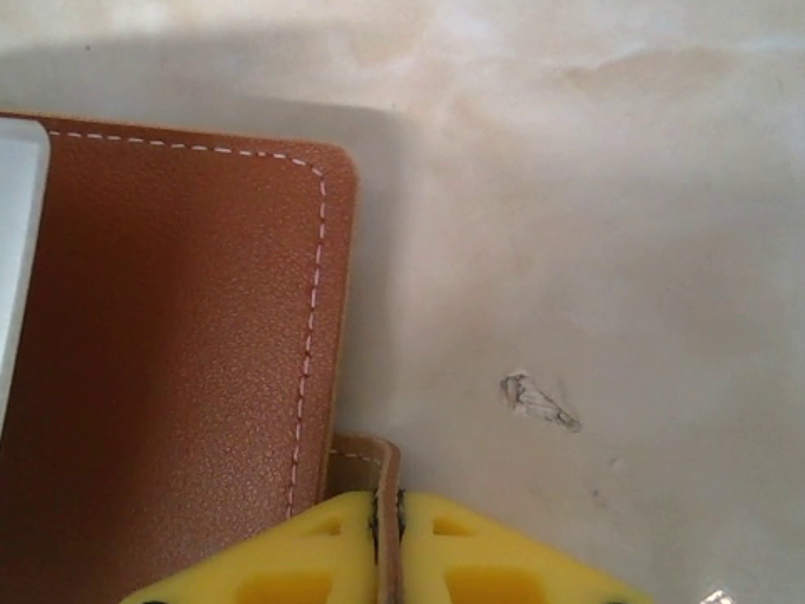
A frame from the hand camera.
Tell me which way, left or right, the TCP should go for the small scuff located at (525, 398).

right

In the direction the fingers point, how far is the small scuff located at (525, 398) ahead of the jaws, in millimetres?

7

